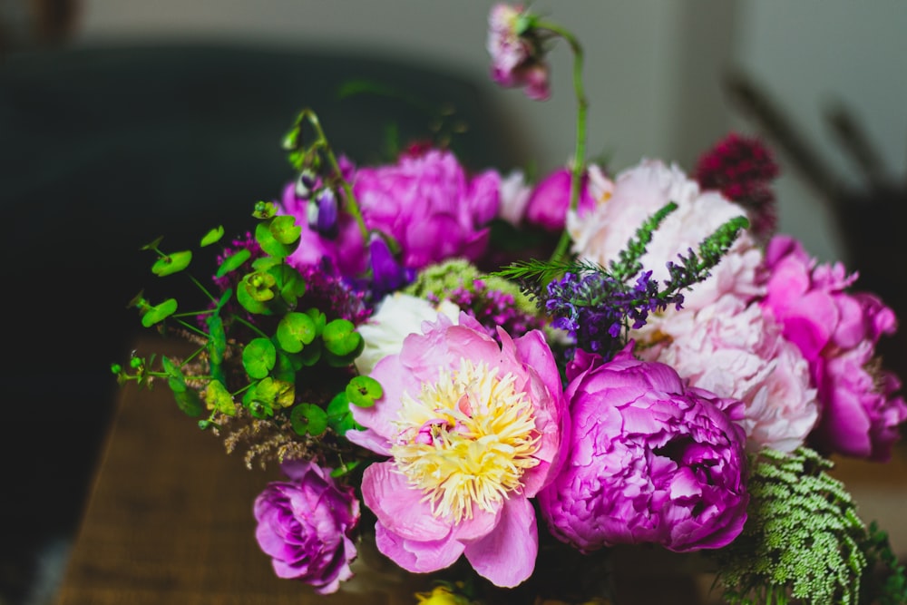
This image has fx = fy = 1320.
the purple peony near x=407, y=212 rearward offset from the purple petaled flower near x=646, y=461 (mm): 159
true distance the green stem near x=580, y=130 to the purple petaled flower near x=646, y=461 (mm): 232
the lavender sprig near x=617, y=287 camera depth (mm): 588
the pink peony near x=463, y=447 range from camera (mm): 571
